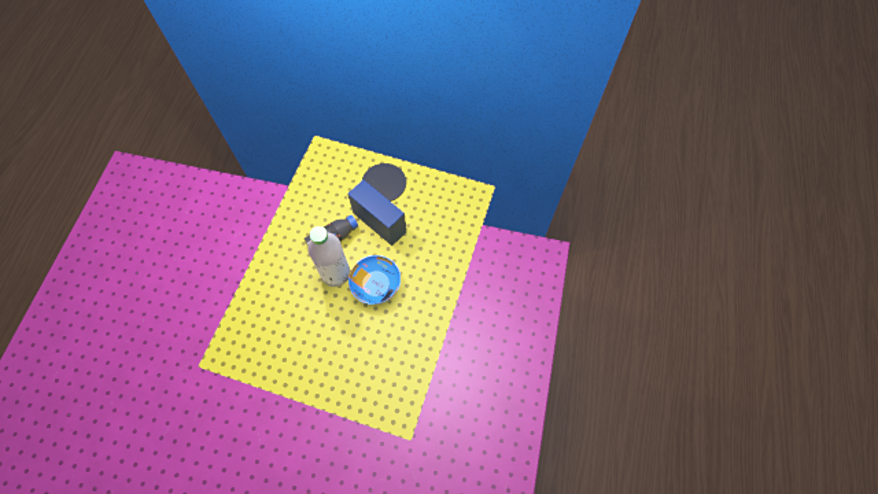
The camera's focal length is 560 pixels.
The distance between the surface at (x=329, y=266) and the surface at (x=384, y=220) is 14.7 cm.
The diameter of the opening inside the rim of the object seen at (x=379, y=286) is 10.2 cm.
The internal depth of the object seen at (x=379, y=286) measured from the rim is 2.5 cm.
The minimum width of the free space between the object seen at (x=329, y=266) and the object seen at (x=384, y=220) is 9.1 cm.
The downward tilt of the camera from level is 66 degrees.
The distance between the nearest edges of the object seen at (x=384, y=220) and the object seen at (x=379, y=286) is 3.7 cm.
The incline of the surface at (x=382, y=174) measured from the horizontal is 0 degrees.
